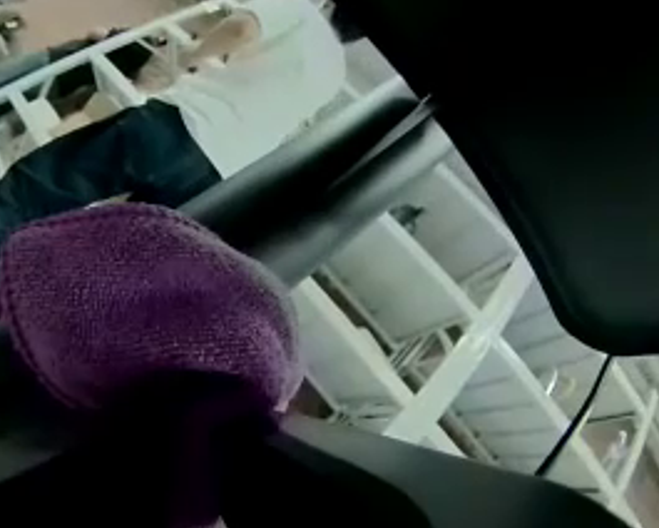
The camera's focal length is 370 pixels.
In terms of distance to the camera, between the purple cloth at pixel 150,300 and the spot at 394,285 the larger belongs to the spot at 394,285.
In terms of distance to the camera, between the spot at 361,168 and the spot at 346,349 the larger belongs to the spot at 346,349.
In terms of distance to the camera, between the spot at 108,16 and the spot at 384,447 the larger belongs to the spot at 108,16.
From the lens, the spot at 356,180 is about 0.140 meters away.
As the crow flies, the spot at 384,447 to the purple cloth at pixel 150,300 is 0.064 meters.
